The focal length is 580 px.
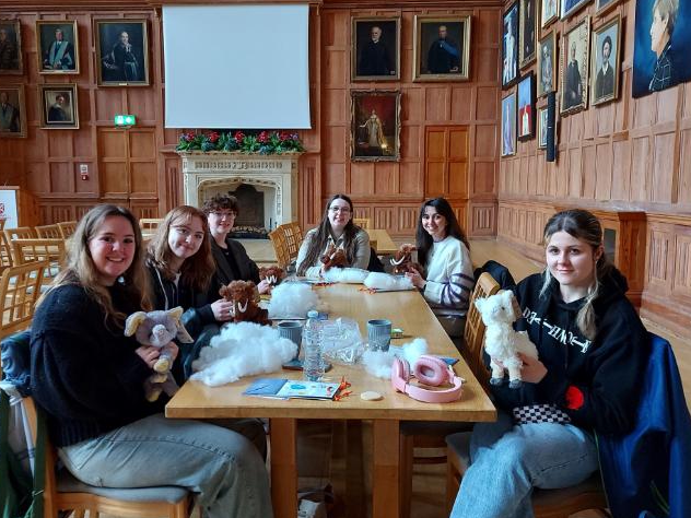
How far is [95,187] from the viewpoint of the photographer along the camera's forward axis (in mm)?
10794

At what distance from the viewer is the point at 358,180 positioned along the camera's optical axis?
35.3ft

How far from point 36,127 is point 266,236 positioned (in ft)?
15.5

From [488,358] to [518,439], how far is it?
1.43ft

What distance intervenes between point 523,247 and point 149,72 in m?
7.24

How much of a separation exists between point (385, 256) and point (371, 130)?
6.00 meters

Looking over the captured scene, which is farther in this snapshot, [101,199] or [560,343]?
[101,199]

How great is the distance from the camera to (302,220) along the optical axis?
10.8 m

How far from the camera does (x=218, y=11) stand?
33.4ft

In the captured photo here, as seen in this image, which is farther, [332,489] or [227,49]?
[227,49]

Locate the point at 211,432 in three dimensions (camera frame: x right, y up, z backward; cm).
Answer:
(-39, -51, -170)

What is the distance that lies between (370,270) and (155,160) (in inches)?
307

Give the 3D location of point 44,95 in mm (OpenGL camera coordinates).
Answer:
(-5556, 3014, -10532)

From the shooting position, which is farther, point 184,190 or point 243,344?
point 184,190

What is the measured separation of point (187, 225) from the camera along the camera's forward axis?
8.15ft

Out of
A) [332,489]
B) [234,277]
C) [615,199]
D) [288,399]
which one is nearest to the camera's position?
[288,399]

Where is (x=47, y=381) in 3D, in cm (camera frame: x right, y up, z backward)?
(-80, -33, -153)

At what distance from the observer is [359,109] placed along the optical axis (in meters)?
10.5

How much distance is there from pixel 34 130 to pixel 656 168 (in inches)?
406

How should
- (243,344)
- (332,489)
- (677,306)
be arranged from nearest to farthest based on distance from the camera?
(243,344)
(332,489)
(677,306)

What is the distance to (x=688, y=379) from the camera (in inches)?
154

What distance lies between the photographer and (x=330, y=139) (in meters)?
10.7

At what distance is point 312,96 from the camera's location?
413 inches
